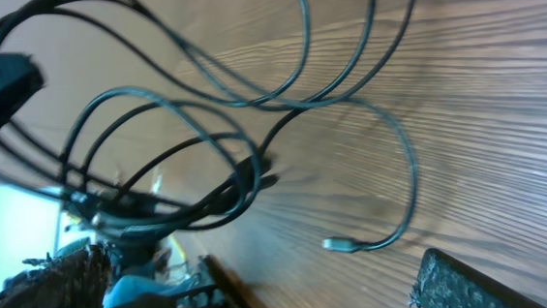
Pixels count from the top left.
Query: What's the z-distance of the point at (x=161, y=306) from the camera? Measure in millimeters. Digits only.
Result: 364
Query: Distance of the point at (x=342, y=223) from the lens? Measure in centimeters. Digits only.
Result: 30.7
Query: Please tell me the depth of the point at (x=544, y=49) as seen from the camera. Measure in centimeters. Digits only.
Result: 18.5
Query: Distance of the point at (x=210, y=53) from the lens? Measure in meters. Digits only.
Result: 0.640
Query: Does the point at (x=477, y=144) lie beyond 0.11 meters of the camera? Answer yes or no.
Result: Yes
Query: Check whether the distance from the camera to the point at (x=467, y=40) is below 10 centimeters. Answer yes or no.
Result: No
